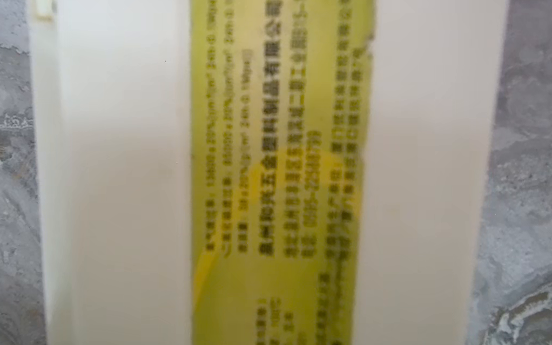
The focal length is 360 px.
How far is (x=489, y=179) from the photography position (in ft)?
0.526

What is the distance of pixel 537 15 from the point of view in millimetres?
150

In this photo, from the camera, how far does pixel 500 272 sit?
0.167 metres

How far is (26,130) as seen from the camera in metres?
0.158

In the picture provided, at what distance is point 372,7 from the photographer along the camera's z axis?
5.5cm

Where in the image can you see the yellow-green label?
(281, 176)

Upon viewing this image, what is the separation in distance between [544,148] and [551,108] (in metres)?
0.015

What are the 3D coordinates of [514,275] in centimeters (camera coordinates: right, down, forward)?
(10.1, 4.1, 16.7)

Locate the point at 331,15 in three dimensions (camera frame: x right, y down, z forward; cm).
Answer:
(0.8, -2.2, 5.5)

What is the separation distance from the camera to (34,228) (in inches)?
6.55

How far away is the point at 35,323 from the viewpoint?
174mm

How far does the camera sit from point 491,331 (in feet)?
0.562

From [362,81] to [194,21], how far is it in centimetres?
2.7
